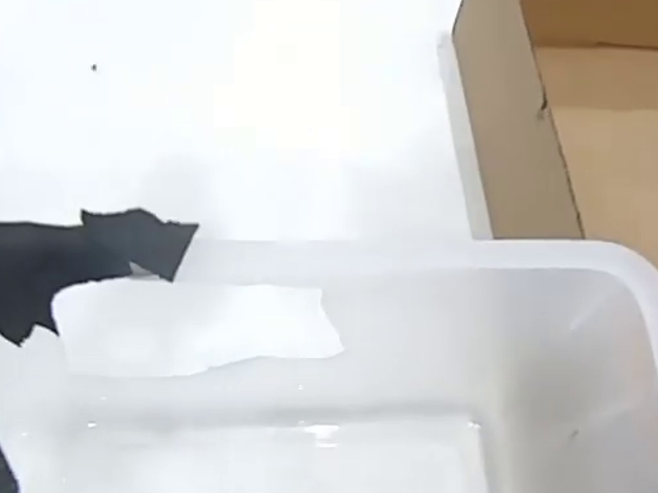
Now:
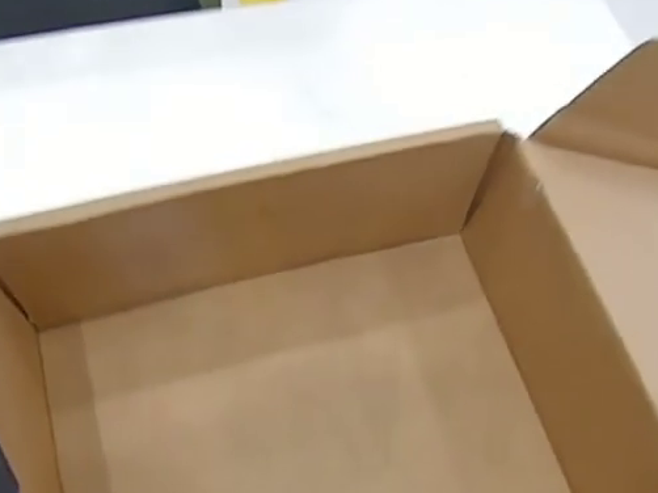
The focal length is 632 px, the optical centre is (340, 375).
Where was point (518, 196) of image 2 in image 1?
out of view
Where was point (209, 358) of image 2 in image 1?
[608, 100]
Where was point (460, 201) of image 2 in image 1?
out of view
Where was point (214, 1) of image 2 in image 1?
out of view
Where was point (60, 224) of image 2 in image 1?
out of view
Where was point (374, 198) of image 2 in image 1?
out of view
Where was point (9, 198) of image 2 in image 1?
out of view
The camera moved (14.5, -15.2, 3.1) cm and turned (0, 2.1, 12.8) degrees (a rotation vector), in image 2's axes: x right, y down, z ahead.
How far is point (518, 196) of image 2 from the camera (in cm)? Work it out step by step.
Match in image 1: out of view, so can't triangulate
Depth ≈ 25.5 cm
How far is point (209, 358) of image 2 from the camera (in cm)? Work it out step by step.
Match in image 1: (608, 100)
Lens distortion: too large to triangulate
Depth ≈ 27.4 cm
